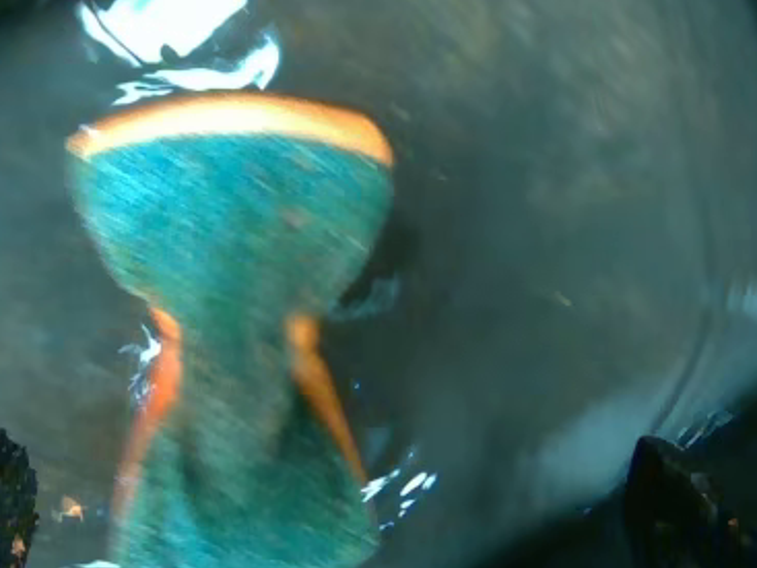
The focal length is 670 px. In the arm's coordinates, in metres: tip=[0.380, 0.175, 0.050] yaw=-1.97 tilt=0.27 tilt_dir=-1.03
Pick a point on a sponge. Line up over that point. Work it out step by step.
Sponge: at (234, 182)
Spot straight below the gripper: (300, 389)
Gap right in the picture ≈ -0.011 m
Gap up in the picture ≈ 0.038 m
Picture right, in the arm's axes = (cos(yaw), sin(yaw)) = (cos(-1.97), sin(-1.97)) = (-0.389, -0.921)
Picture up, in the arm's axes = (-sin(yaw), cos(yaw)) = (0.921, -0.389)
Move = gap right · picture right + gap up · picture up = -0.011 · (-0.389, -0.921) + 0.038 · (0.921, -0.389) = (0.039, -0.005) m
New position = tip + move = (0.380, 0.175) + (0.039, -0.005) = (0.419, 0.170) m
Length of the move = √(0.039² + (-0.005)²) = 0.039 m
Lined up already (within 0.02 m)? 0.039 ≥ 0.02, so no
